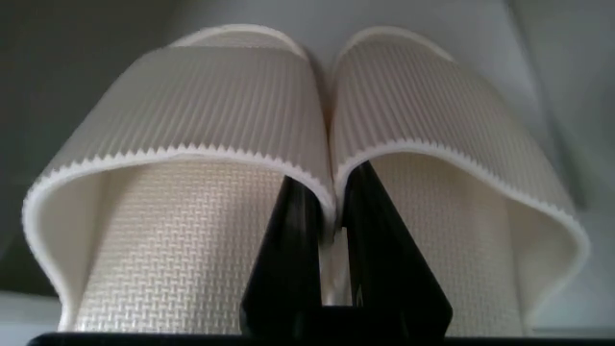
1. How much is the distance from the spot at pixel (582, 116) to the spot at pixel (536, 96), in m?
Around 0.036 m.
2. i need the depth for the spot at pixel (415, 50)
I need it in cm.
Around 14.6 cm.
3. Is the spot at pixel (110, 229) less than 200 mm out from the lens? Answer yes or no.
Yes.
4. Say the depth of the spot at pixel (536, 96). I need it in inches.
Around 7.5 in.
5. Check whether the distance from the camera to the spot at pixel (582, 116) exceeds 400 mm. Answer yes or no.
No.
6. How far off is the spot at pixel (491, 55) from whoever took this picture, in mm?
Around 211 mm.
